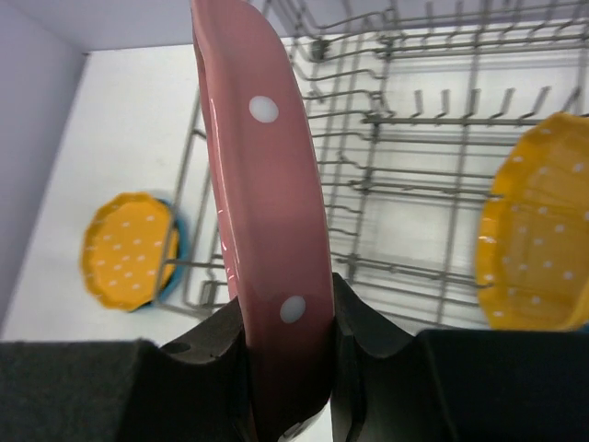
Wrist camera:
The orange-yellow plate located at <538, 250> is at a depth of 12.1 inches.
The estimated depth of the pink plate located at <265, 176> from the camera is 3.3 inches.
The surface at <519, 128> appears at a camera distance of 16.6 inches.
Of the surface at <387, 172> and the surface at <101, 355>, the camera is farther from the surface at <387, 172>.
